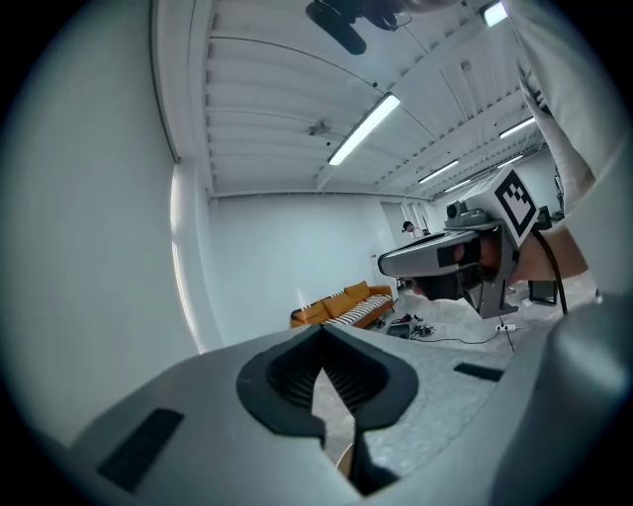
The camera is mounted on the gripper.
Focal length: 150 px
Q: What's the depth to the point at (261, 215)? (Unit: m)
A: Looks like 2.54 m.
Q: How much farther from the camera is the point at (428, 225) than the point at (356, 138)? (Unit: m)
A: It's 3.42 m farther away.
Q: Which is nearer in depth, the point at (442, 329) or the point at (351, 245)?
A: The point at (442, 329) is closest.
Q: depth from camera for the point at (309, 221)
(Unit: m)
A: Roughly 2.94 m from the viewpoint.
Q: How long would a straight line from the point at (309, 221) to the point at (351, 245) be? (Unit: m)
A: Best guess: 1.10 m.
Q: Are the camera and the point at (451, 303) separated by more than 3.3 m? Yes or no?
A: no
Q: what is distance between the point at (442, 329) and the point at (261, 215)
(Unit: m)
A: About 3.26 m.
